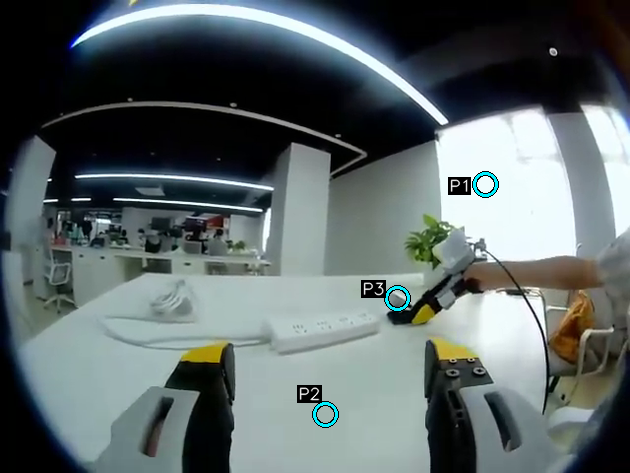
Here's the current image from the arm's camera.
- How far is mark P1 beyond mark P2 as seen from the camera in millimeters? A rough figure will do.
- around 1641 mm
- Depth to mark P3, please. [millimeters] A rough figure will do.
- around 466 mm
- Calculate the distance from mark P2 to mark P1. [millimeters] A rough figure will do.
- around 2617 mm
